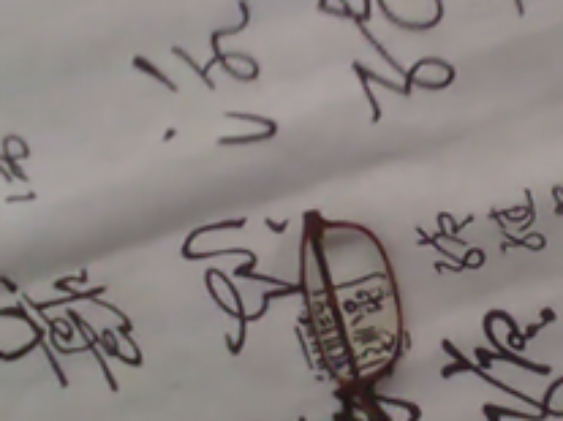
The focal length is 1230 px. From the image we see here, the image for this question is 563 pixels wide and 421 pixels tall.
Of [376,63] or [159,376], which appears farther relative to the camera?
[159,376]

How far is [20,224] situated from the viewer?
1.195 ft

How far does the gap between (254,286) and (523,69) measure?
10.0 centimetres

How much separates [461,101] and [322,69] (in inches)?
1.58

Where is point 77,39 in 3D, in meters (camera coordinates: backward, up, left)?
(-0.351, 0.047, 0.055)

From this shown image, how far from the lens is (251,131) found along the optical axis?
0.352 m

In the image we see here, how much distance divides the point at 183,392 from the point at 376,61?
11.4cm

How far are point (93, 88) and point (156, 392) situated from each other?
0.091 meters

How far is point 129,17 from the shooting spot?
13.72 inches

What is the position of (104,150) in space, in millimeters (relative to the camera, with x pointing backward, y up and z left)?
(-357, 17, 49)

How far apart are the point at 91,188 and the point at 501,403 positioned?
135 mm

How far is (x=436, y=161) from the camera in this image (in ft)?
1.146

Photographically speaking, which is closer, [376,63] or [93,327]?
[376,63]

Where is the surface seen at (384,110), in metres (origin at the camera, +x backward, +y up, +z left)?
(-0.347, 0.029, -0.029)

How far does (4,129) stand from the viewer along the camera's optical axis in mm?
359

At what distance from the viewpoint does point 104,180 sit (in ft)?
1.178

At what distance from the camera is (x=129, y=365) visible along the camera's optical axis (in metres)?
0.372

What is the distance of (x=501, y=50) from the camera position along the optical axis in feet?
1.116

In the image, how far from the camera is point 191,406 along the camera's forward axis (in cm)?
37.3
